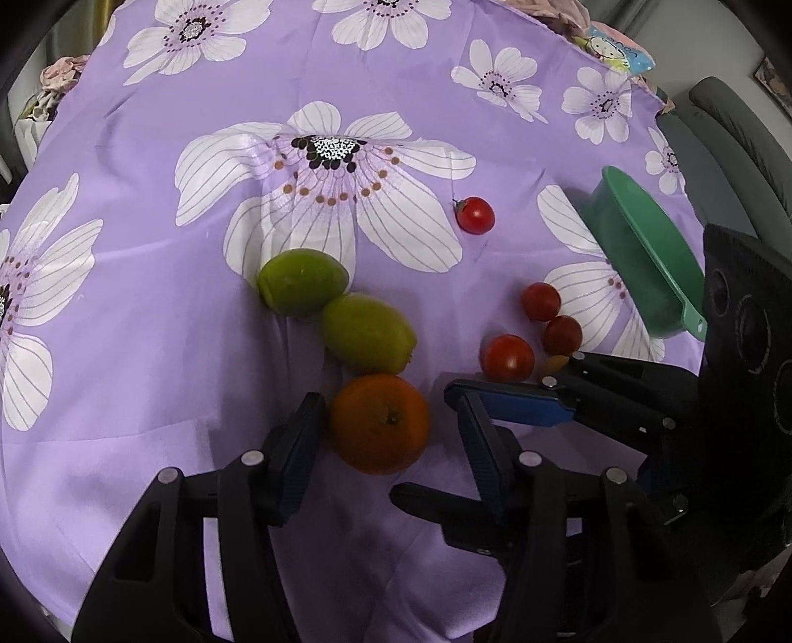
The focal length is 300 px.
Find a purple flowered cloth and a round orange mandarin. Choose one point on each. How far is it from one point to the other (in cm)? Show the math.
Purple flowered cloth: pixel (149, 376), depth: about 10.8 cm
Round orange mandarin: pixel (380, 431), depth: about 10.4 cm
Gap in the image plane: about 11.3 cm
Depth gap = 10.8 - 10.4 = 0.4 cm
Distance = sqrt(gap in the image plane^2 + depth gap^2) = sqrt(11.3^2 + 0.4^2) = 11.3 cm
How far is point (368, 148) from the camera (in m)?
0.189
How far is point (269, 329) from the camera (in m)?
0.131
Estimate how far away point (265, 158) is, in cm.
15.8
